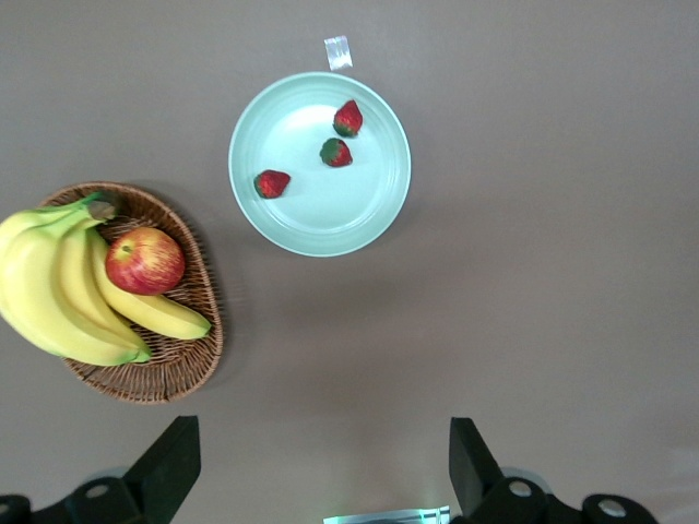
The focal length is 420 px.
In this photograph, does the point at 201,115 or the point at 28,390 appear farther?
the point at 28,390

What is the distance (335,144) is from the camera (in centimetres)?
45.8

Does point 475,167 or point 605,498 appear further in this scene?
point 475,167

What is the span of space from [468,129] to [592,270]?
0.242 metres

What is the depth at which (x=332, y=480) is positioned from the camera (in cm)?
62.4

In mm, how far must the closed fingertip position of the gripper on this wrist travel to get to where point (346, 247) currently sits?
339

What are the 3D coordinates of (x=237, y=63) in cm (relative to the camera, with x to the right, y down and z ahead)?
(-12.4, -21.8, 45.2)

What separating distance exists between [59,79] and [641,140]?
655 millimetres

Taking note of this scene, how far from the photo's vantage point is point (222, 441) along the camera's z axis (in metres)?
0.596

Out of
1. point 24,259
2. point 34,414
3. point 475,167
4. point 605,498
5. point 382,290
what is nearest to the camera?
point 605,498

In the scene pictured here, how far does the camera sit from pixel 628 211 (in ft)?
1.680

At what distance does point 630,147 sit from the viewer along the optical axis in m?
0.490

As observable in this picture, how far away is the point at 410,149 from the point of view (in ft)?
1.584

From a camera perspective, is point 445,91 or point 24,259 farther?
point 445,91

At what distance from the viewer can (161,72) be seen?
17.80 inches

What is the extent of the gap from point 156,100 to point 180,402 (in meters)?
0.384

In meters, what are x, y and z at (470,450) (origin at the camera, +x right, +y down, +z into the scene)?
(0.035, 0.054, 0.124)

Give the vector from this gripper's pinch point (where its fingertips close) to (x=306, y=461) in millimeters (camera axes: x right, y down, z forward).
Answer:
(-57, 220, 447)

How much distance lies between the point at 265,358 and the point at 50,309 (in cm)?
24.7

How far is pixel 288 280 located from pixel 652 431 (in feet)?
1.876

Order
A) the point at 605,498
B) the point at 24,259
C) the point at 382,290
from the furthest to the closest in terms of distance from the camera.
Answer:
the point at 382,290
the point at 24,259
the point at 605,498

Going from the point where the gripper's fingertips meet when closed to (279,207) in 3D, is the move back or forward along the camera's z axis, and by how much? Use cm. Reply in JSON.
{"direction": "forward", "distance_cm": 32.7}

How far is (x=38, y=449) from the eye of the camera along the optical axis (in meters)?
0.591

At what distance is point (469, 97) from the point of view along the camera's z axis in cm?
46.9

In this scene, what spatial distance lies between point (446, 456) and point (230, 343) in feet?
1.154

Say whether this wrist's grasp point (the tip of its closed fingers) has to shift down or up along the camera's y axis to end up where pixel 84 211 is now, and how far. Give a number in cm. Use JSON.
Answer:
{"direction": "up", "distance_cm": 11.6}

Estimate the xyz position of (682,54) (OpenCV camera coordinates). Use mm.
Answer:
(361, -233, 462)
